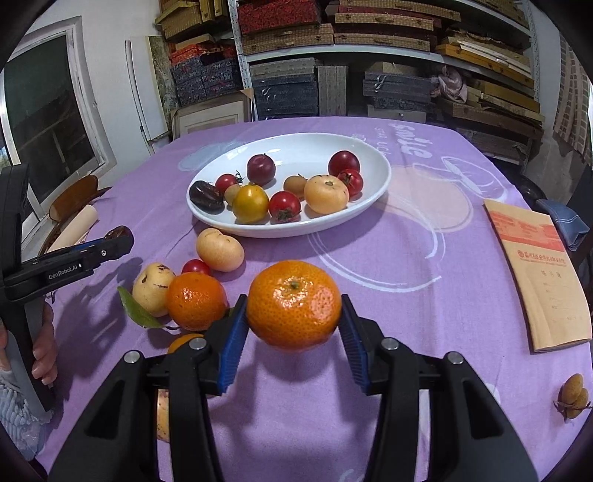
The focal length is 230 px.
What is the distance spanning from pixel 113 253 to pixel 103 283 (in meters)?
0.094

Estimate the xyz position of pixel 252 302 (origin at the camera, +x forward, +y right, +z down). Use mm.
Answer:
(103, -19, 27)

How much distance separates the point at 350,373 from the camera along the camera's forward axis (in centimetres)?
12.7

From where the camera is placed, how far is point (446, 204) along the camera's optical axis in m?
0.241

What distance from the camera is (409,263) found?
0.185 meters

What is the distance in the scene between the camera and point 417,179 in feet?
0.947

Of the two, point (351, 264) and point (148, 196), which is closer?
point (351, 264)

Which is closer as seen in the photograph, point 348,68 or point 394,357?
point 394,357

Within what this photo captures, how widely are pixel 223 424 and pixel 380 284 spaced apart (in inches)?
6.21

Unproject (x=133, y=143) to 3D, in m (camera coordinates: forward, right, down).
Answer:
(1.123, -1.052, -0.663)

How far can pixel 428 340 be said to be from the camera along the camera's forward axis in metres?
0.132

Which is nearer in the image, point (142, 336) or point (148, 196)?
point (142, 336)

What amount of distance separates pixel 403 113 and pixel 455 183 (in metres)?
1.048

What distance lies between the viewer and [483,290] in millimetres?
148

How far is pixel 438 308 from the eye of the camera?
0.147 metres

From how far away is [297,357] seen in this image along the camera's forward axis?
0.461 ft

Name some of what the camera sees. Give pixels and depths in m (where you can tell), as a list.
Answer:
- booklet (537, 274)
- green leaf (137, 312): 0.135 m
- white oval dish (297, 148): 0.357 m
- mandarin (294, 305): 0.096 m
- pale yellow fruit (219, 249): 0.178 m
- cherry tomato (195, 267)

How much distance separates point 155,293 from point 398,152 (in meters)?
0.421
